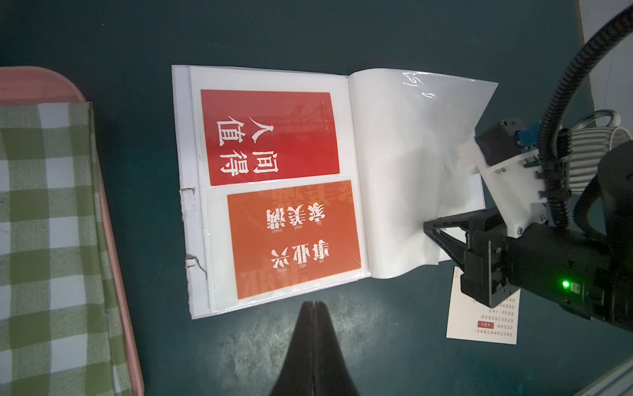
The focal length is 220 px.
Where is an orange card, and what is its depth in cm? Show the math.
Pixel: (293, 227)
Opposite edges: (232, 247), (357, 232)
Size in the image = √((357 - 232)² + (247 - 232)²) = 126 px
Real size ≈ 14.0 cm
Depth = focal length · real size / size in the image = 220 · 14.0 / 126 = 24.4 cm
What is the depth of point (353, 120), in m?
0.273
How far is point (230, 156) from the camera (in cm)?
22.7
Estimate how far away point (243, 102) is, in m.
0.235
